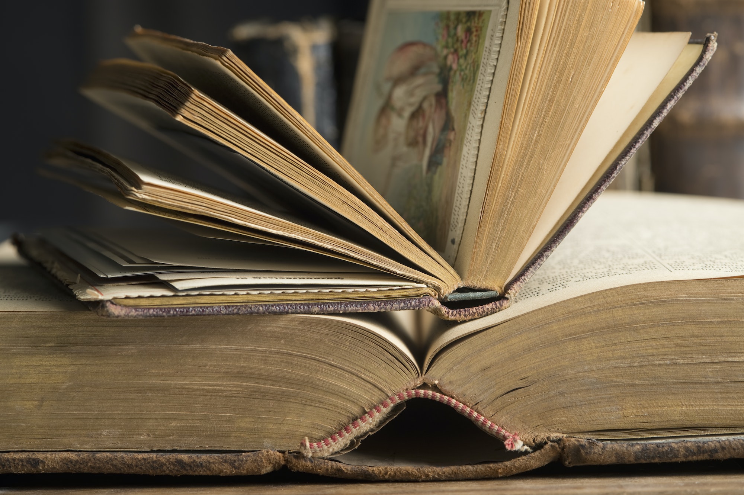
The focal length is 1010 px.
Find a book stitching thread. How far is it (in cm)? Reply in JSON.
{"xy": [384, 410], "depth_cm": 31.2}
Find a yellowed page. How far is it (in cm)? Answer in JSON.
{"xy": [609, 123], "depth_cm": 32.3}
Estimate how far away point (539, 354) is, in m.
0.311
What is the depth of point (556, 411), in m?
0.312
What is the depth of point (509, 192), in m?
0.309
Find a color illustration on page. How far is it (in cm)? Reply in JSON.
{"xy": [419, 112], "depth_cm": 37.9}
